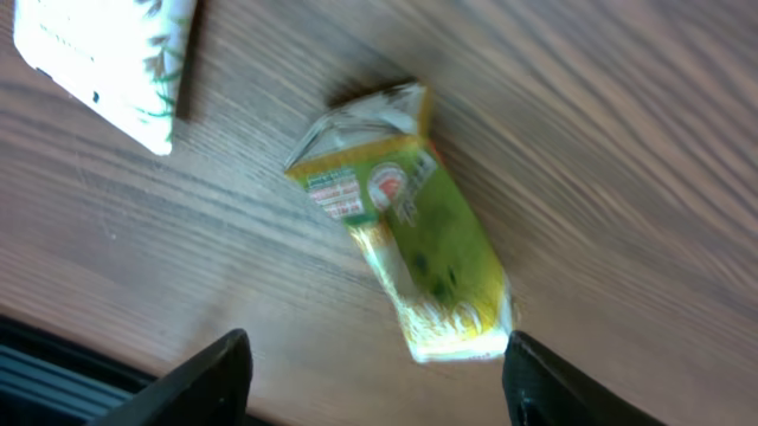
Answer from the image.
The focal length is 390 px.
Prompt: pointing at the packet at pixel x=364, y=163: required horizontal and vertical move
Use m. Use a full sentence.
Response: Aligning the claw with the packet at pixel x=364, y=163 in the gripper's frame takes 0.004 metres left and 0.031 metres up.

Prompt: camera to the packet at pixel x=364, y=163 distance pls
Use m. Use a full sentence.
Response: The distance from the camera to the packet at pixel x=364, y=163 is 0.131 metres.

